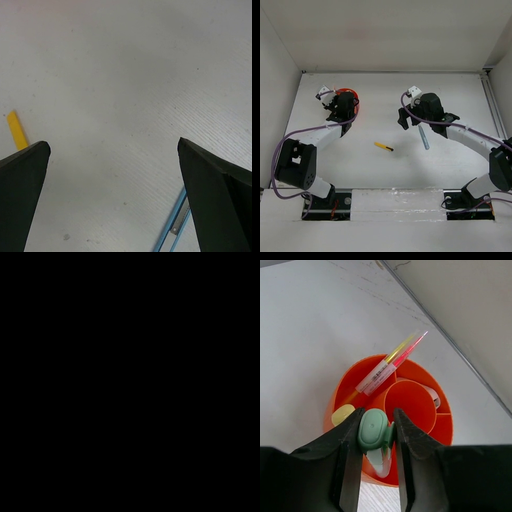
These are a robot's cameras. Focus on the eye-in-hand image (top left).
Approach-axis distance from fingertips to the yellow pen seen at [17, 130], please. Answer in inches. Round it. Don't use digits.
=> four inches
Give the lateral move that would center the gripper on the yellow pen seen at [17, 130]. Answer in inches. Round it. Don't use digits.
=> left by five inches
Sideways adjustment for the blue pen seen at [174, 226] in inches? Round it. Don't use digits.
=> right by three inches
